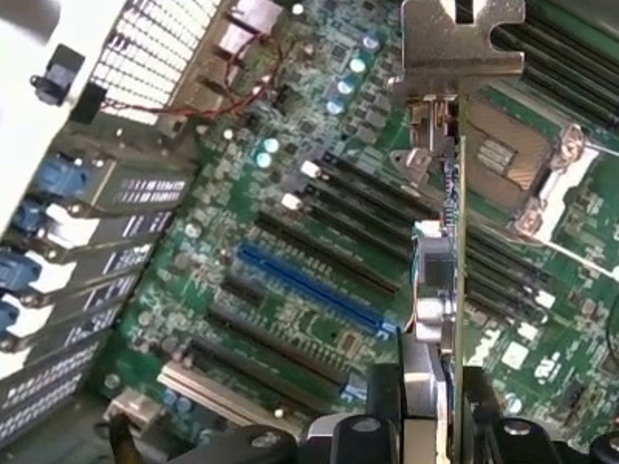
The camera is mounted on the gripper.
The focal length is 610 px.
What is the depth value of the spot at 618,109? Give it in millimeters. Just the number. 320
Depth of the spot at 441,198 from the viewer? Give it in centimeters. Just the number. 33.4
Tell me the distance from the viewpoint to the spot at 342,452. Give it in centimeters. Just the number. 9.9
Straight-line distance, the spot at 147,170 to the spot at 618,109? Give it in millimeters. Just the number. 250
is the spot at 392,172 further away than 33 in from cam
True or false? False
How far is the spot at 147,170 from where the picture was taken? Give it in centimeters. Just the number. 28.3
